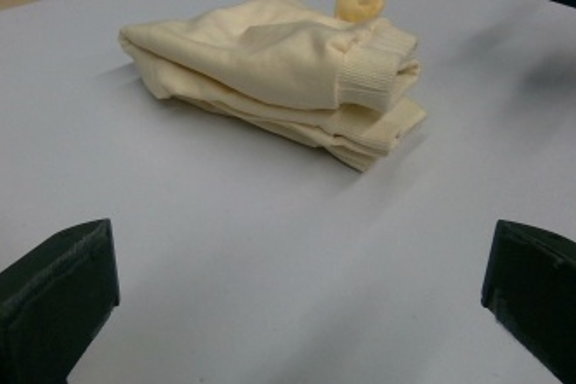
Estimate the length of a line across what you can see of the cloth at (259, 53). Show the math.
Actual size: about 19.6 cm
Edges: (167, 20), (422, 112)
Size in pixels = sqrt((422 - 167)^2 + (112 - 20)^2) = 271 px
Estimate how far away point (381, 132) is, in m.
0.213
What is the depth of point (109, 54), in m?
0.313
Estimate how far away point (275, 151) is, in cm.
25.1
